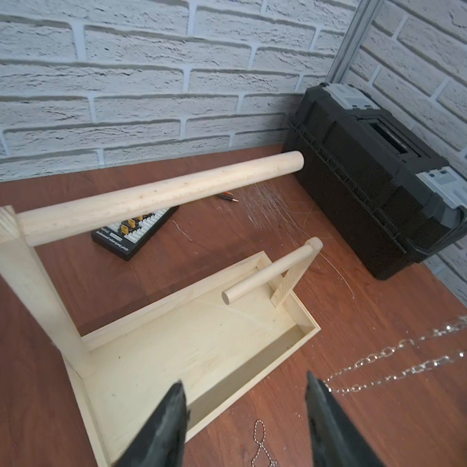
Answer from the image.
**Tell me the sideways offset of the jewelry display stand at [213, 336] relative to the end effector.
(A) 53 mm left
(B) 53 mm right**
A

**How far must the jaws travel forward to reach the level of the jewelry display stand?
(A) 216 mm
(B) 401 mm**
A

